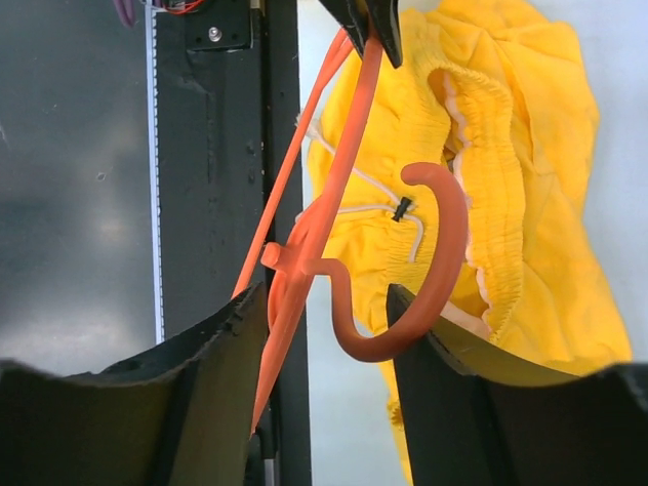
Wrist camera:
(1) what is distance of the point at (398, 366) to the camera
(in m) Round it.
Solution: Its depth is about 0.12m.
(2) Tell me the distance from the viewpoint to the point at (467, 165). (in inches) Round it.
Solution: The camera is 14in from the point at (467, 165).
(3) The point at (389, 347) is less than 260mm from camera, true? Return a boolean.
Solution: true
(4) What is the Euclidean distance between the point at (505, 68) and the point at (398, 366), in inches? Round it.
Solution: About 13in, straight-line.
